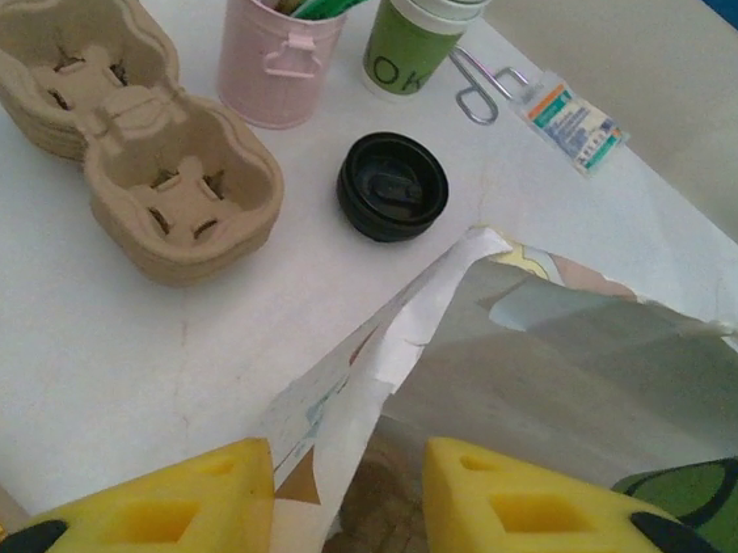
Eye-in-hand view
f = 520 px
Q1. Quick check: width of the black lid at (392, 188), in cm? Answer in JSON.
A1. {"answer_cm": 9}

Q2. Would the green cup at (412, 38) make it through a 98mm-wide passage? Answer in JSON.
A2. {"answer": true}

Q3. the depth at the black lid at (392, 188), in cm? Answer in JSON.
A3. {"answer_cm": 43}

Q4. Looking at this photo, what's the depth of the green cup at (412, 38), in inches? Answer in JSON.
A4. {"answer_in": 17}

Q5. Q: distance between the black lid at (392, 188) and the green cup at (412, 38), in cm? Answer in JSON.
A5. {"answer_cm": 13}

